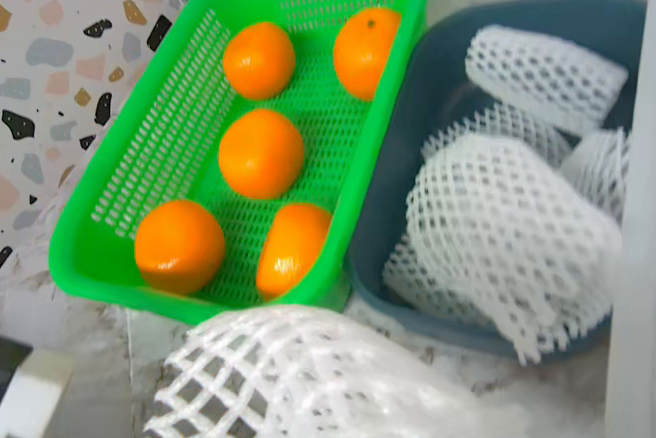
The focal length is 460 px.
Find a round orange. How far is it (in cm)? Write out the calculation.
Position in the image: (259, 52)
Edges: (233, 88), (286, 35)
Size in the image = √((286 - 233)² + (88 - 35)²) = 75 px
Actual size ≈ 7.3 cm
Distance = focal length · actual size / size in the image = 460 · 7.3 / 75 = 44.8 cm
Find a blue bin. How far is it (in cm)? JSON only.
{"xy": [599, 18], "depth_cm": 32.0}
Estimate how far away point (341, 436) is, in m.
0.10
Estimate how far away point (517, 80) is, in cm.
29.9
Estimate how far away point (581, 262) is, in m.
0.20
